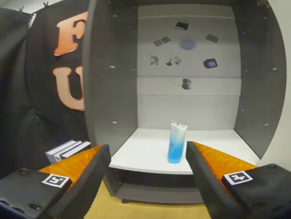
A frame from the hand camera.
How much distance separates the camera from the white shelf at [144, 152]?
42.5 cm
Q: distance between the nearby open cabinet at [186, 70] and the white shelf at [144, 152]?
32.8 cm
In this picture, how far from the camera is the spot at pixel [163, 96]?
55.9 cm
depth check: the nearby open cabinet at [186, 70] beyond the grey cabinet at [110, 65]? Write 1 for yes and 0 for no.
1
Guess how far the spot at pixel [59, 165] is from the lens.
10.6 cm
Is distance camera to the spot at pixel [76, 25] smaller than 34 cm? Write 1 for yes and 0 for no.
0
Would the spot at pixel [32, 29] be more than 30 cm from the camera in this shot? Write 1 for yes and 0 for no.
1
